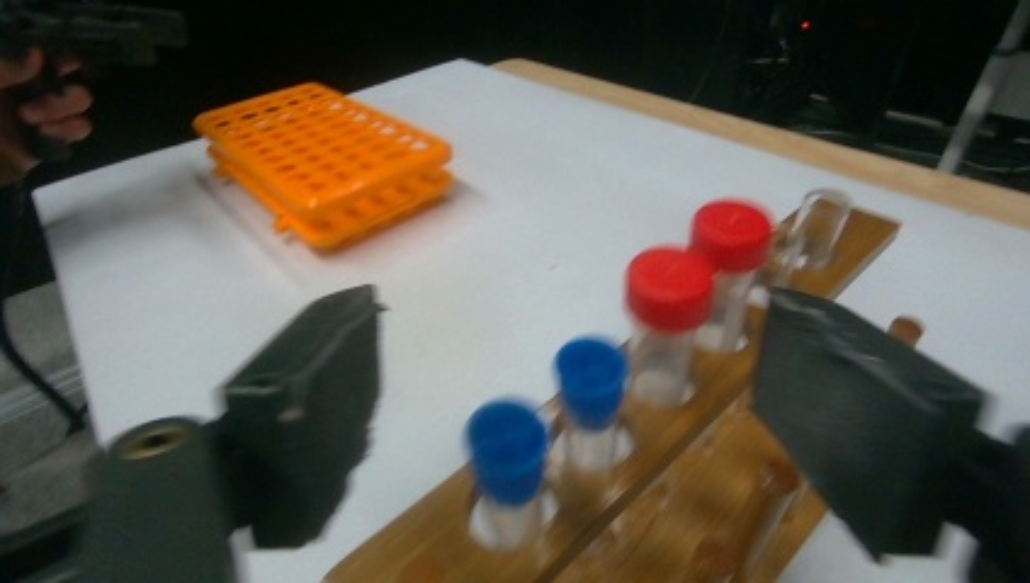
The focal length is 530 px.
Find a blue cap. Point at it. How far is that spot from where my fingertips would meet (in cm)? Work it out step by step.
Where the fingertips would meet: at (555, 321), depth ≈ 11.2 cm
Blue cap: at (591, 365), depth ≈ 11.8 cm
Forward = object depth − fingertip depth = 11.8 − 11.2 = 0.6 cm
Right of the fingertips ≈ 0.8 cm
Down from the fingertips ≈ 1.0 cm
Distance = √(forward² + right² + down²) = √(0.6² + 0.8² + 1.0²) = 1.4 cm
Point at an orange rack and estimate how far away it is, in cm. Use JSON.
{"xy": [341, 168], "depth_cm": 38.2}
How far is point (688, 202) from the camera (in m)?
0.40
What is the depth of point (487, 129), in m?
0.53
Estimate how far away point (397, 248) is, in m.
0.38
